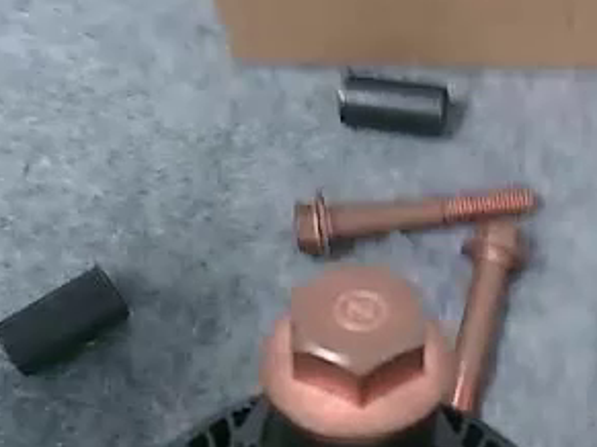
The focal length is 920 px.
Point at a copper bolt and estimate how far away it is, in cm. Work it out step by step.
Location: (323, 222)
Opposite edges: (296, 225), (494, 218)
Size in the image = √((494 − 296)² + (225 − 218)²) = 198 px
Real size ≈ 6.2 cm
Depth = focal length × real size ÷ size in the image = 920 × 6.2 ÷ 198 = 28.8 cm
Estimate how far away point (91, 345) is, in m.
0.28
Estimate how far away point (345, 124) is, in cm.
30.8
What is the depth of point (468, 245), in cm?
27.6
